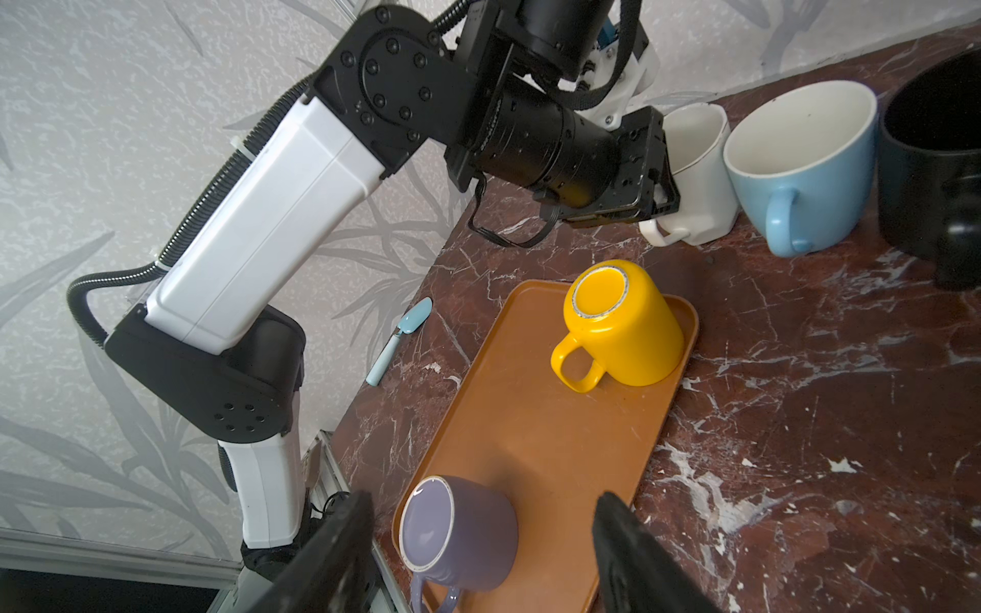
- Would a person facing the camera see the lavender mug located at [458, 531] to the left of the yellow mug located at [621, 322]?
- No
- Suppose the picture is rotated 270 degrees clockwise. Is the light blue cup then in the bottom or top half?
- Top
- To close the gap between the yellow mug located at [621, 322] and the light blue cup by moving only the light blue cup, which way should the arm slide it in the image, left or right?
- Left
